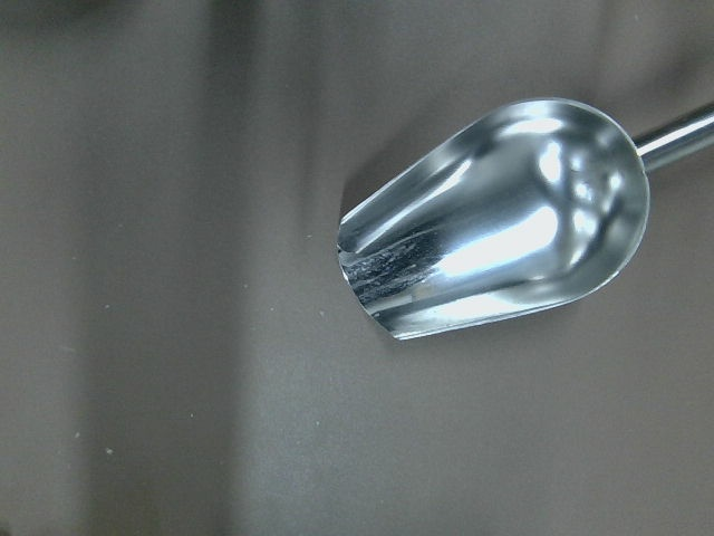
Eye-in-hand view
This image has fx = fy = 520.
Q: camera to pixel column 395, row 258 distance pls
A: 26.1 centimetres
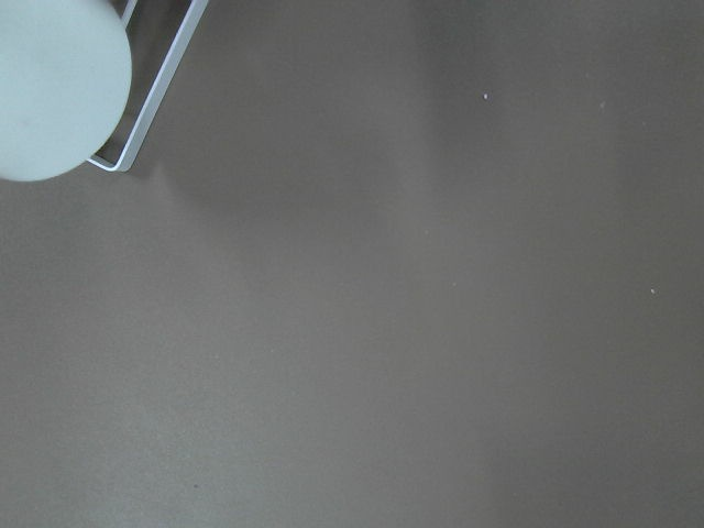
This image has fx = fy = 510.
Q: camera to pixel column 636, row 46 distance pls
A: 25.8 centimetres
